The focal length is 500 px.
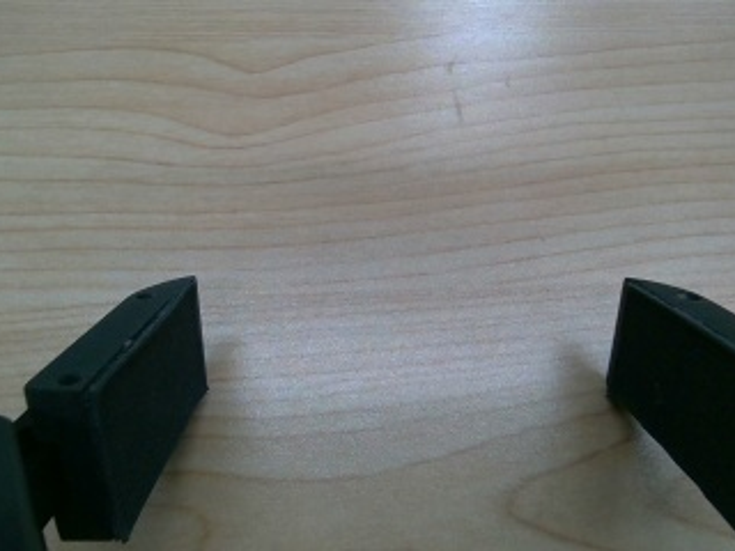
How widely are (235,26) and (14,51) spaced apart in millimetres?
68

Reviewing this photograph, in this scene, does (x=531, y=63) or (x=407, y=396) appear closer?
(x=407, y=396)

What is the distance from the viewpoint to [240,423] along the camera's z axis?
0.100 m

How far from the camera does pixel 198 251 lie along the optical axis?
118 millimetres

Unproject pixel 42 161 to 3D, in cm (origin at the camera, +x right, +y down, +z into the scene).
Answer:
(-8.7, -3.0, 13.1)

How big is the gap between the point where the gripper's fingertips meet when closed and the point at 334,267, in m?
0.019

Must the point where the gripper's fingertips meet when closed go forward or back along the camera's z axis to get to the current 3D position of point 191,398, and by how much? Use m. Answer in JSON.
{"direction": "back", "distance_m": 0.027}

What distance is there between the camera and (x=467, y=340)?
0.108 m

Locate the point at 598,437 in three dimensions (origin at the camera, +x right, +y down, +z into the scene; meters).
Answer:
(0.046, 0.032, 0.098)

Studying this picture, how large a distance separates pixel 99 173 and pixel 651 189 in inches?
5.62

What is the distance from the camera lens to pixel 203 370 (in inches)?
3.84

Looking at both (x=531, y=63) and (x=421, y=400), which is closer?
(x=421, y=400)

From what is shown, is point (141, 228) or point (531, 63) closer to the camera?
point (141, 228)

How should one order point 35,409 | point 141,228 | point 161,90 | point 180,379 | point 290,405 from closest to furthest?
point 35,409 → point 180,379 → point 290,405 → point 141,228 → point 161,90

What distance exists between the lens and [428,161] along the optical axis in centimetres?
13.1

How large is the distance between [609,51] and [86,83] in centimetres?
15.7

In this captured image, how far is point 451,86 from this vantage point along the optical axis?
144 mm

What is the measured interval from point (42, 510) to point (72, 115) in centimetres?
11.6

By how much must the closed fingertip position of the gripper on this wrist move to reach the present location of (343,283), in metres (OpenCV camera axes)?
(-0.014, -0.006, 0.001)

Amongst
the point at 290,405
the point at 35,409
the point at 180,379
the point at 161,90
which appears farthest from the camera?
the point at 161,90

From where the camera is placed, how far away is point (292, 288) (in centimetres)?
11.4

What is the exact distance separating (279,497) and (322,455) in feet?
0.036

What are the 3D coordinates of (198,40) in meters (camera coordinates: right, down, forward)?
(-0.052, -0.073, 0.154)

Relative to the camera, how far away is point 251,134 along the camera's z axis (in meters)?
0.136

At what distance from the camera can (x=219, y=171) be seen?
5.12 inches

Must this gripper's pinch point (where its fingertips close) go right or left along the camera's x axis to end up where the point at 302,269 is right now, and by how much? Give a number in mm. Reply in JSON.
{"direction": "left", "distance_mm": 24}

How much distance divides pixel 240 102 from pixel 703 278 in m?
0.127
